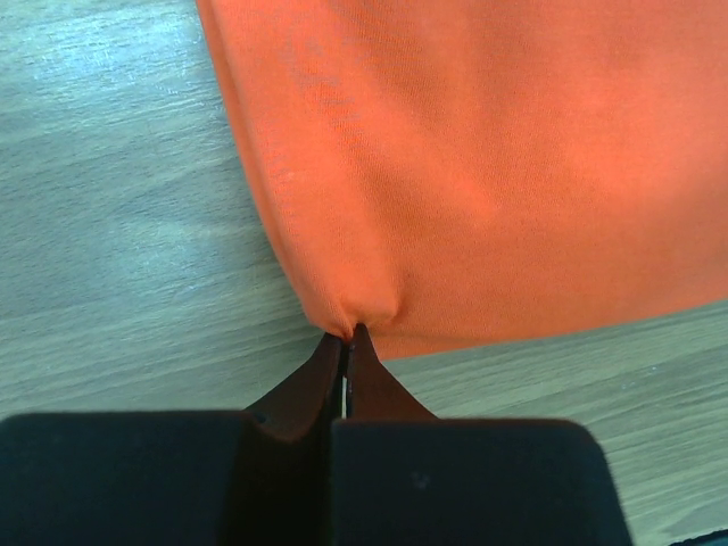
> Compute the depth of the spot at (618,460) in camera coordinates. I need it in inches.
8.3
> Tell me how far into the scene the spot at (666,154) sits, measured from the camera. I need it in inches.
5.5
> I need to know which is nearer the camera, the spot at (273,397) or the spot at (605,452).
spot at (273,397)
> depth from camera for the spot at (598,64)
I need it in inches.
5.0
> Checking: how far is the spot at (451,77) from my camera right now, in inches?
4.8
